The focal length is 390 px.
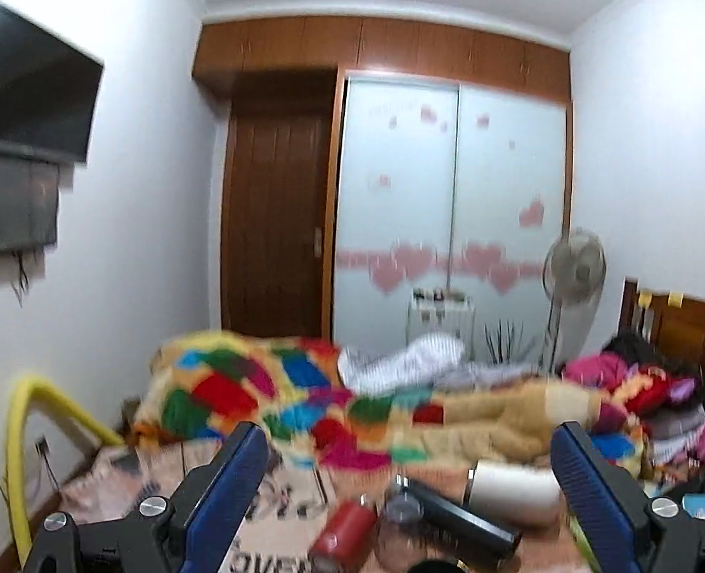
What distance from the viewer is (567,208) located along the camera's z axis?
2.252m

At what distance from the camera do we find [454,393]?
3.304ft

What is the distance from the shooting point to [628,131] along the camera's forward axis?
1.552m

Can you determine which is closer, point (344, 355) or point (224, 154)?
point (344, 355)

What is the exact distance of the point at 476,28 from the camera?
210.4 centimetres

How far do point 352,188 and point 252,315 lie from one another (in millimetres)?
1346

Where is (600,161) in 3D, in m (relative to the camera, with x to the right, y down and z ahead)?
(1.404, -0.772, 1.855)

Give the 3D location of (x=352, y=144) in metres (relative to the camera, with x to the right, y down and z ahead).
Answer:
(-0.021, -0.866, 2.285)

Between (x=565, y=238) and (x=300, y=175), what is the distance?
194.5cm

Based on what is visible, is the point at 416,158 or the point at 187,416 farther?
the point at 416,158

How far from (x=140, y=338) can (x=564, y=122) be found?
9.619 ft

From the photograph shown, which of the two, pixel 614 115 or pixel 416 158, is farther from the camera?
pixel 416 158

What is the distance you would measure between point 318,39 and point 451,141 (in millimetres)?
1098

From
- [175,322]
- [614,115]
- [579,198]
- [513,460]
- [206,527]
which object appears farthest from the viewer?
[175,322]

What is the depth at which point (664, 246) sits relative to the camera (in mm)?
1322

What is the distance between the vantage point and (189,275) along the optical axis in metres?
2.621

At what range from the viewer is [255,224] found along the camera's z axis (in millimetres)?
2957

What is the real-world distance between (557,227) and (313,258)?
1.765m

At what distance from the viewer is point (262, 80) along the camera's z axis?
7.868 ft

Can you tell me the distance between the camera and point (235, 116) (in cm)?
286.5

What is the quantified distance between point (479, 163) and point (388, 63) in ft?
2.828

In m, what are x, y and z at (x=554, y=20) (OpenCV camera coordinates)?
(1.207, -1.783, 1.847)

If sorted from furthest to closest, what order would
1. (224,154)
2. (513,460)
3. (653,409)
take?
(224,154)
(653,409)
(513,460)
